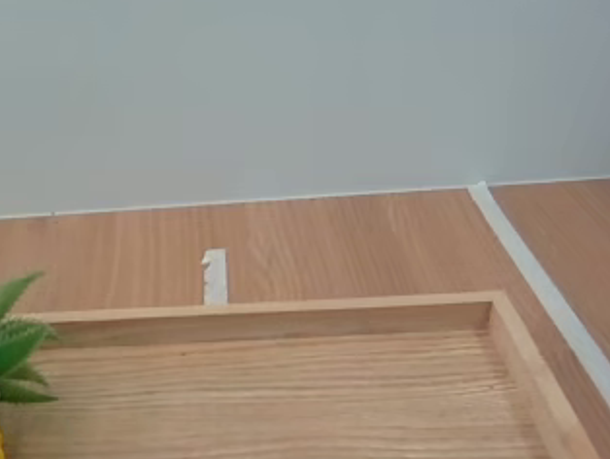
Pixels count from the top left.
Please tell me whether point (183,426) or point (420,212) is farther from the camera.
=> Point (420,212) is farther.
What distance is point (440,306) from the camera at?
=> I'd estimate 13.6 inches.
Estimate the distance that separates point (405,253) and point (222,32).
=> It's about 6.2 inches.
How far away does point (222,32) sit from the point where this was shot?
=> Roughly 16.9 inches from the viewpoint.
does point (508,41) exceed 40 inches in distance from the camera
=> nope
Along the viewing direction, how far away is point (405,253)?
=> The camera is 16.8 inches from point (405,253).
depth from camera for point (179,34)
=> Around 16.8 inches.
